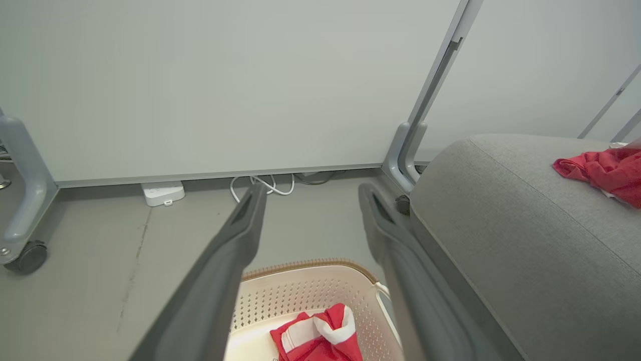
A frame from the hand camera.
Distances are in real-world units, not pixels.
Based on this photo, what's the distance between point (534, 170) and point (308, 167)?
The distance separating point (534, 170) and point (308, 167) is roughly 54.3 cm.
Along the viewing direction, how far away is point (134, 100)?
Point (134, 100) lies at roughly 49.0 cm from the camera.
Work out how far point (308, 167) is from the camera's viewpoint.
Along the camera's viewing axis, point (308, 167) is 76.8 cm out.
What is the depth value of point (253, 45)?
Measured from the camera, point (253, 45) is 50.2 cm away.
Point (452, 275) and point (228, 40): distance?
Between point (452, 275) and point (228, 40), the distance is 68.2 cm.
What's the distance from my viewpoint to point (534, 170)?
Along the camera's viewing axis, point (534, 170) is 43.2 cm out.
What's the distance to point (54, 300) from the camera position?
The depth of point (54, 300) is 42.0 cm.
